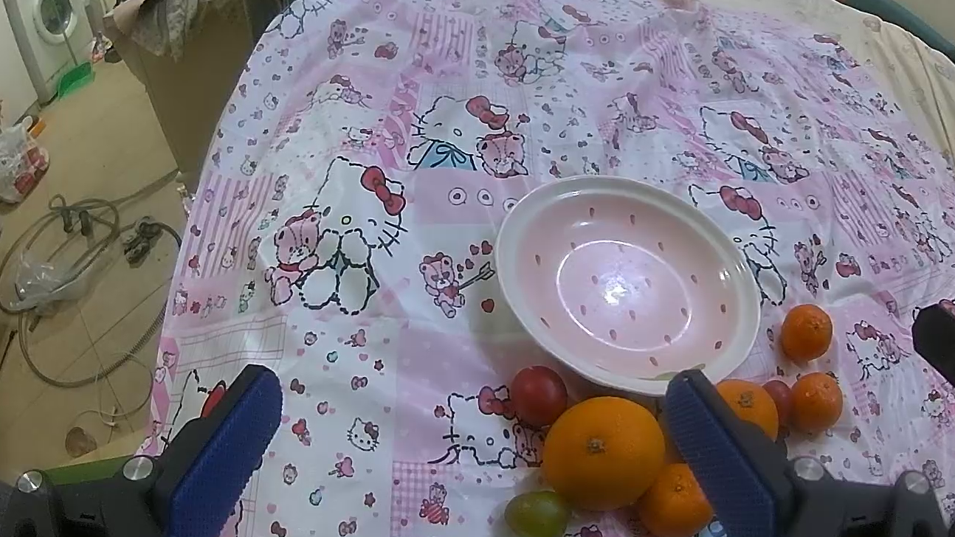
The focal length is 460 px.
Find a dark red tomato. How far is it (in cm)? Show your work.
Location: (536, 388)
Opposite edges: (514, 405), (565, 385)
Apparent size = √((565 − 514)² + (405 − 385)²) = 55 px
Actual size ≈ 3.0 cm
Distance = focal length × actual size ÷ apparent size = 460 × 3.0 ÷ 55 = 25.1 cm
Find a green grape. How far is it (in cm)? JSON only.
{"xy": [536, 515], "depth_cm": 19.1}
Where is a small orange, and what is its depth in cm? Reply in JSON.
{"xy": [676, 508], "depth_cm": 18.4}
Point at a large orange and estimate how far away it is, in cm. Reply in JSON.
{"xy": [607, 445], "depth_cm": 19.3}
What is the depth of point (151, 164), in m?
1.15
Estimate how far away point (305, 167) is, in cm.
36.0
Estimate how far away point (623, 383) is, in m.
0.23
